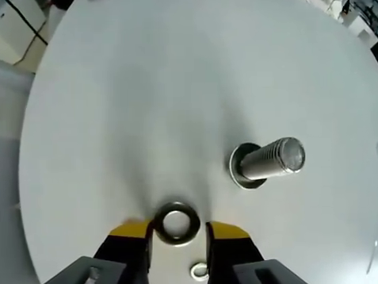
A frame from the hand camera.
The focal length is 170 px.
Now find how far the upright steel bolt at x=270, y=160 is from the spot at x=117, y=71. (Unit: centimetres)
15.5 cm
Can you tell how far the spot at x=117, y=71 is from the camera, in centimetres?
14.9 cm
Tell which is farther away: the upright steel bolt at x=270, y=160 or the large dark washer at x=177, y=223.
the large dark washer
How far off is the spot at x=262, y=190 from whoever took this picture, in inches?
5.1 in
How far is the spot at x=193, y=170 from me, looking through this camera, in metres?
0.131 m
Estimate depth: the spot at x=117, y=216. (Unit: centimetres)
11.6 cm
